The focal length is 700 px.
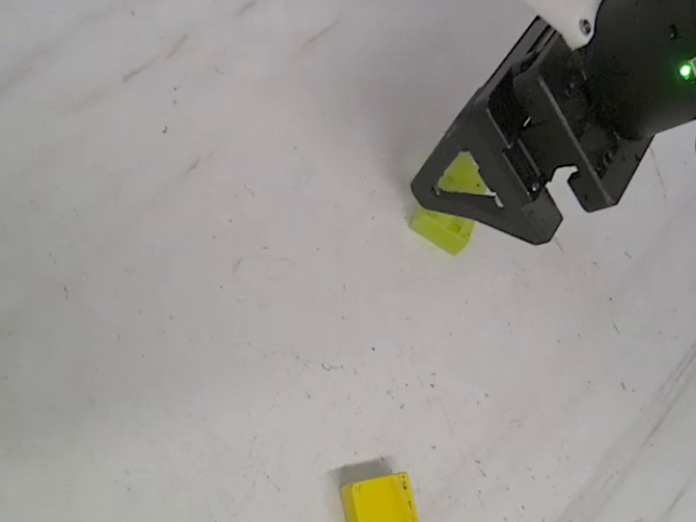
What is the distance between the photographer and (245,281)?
0.327 metres

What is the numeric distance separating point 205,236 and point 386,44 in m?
0.165

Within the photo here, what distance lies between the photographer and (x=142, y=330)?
0.979 feet

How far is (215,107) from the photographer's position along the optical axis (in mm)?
357

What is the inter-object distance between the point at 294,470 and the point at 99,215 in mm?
137

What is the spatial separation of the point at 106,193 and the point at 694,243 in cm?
35.9

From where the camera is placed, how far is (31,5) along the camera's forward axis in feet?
1.106

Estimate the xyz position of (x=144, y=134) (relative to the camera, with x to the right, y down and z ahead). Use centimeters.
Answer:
(-9.6, -5.4, 33.5)

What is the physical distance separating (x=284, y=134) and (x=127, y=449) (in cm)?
17.0

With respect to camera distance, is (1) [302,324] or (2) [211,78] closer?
(1) [302,324]

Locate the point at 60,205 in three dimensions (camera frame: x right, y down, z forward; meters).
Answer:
(-0.126, -0.021, 0.306)

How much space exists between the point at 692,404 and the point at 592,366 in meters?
0.070

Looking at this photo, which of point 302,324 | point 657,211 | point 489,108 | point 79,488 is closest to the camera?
point 79,488

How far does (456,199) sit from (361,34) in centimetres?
12.6

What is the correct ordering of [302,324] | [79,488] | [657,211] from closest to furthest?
[79,488], [302,324], [657,211]

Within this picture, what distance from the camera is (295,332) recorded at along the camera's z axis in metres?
0.327

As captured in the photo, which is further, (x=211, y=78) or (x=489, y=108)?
(x=211, y=78)

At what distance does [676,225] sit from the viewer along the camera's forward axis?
45.8 cm

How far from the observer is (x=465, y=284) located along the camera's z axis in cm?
37.7

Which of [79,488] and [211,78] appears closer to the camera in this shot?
[79,488]

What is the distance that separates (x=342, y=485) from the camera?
1.006 feet

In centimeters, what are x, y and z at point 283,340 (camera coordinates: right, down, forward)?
(-3.0, 3.6, 32.3)

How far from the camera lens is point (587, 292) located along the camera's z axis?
0.408 meters
